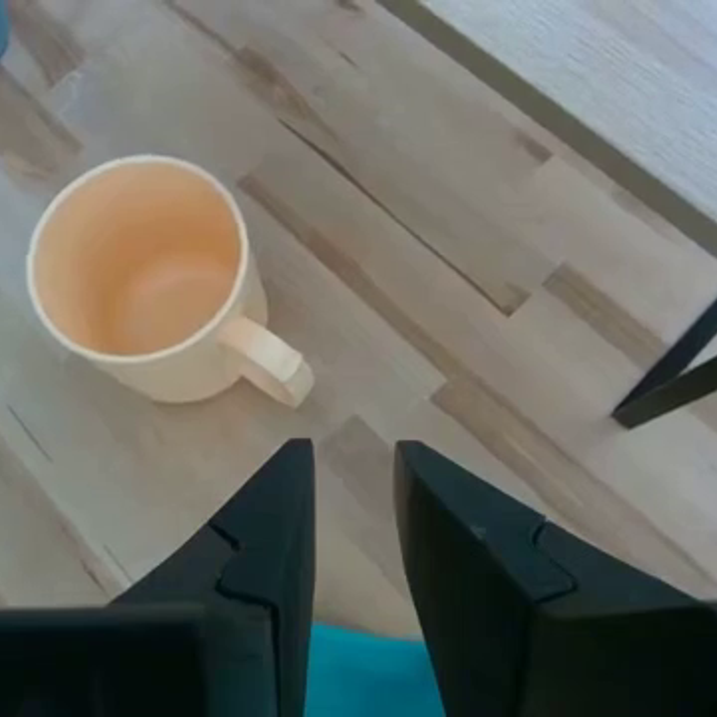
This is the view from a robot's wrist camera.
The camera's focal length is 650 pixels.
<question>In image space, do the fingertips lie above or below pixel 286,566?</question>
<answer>Above</answer>
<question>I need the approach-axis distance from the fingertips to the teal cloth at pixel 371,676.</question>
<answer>113 millimeters</answer>
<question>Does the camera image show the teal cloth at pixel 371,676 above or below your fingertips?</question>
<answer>Below</answer>
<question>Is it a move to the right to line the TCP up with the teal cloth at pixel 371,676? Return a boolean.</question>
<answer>True</answer>
